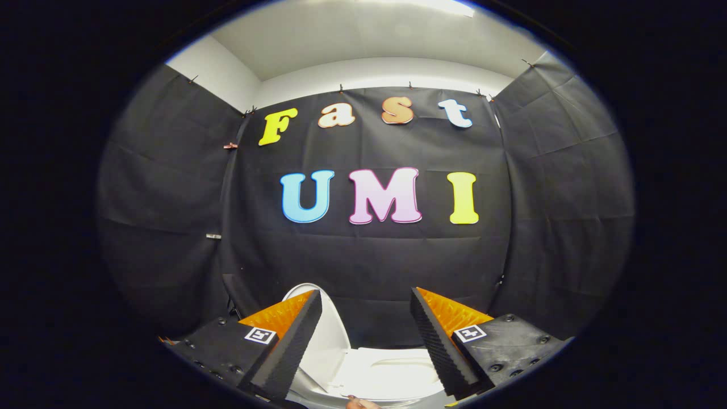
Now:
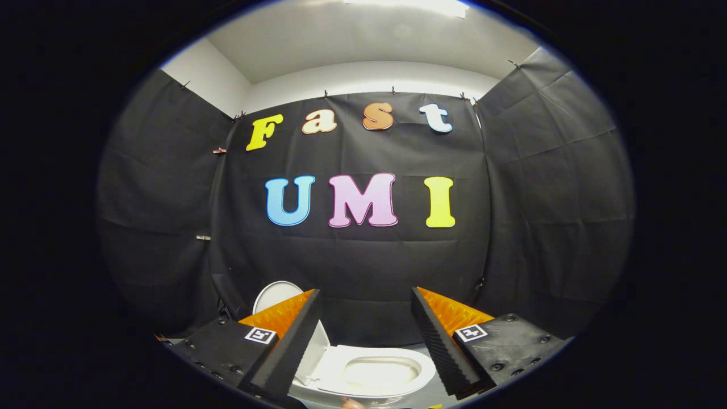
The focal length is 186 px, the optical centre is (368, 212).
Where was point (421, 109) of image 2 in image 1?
[440, 104]
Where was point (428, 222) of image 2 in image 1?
[452, 219]
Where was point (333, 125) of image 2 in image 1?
[351, 118]
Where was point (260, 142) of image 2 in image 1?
[274, 137]
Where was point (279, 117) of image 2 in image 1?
[293, 111]
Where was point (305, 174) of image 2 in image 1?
[324, 169]
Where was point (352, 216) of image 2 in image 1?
[374, 212]
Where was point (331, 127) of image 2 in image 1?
[349, 121]
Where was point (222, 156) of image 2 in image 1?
[233, 151]
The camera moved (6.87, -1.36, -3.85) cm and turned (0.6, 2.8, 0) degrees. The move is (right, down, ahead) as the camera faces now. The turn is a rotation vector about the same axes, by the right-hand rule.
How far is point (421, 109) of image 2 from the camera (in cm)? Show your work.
In image 1: (440, 104)
Lens distortion: too large to triangulate
Estimated depth ≈ 106.8 cm
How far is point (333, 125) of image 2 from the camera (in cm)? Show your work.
In image 1: (351, 118)
Lens distortion: too large to triangulate
Estimated depth ≈ 109.4 cm
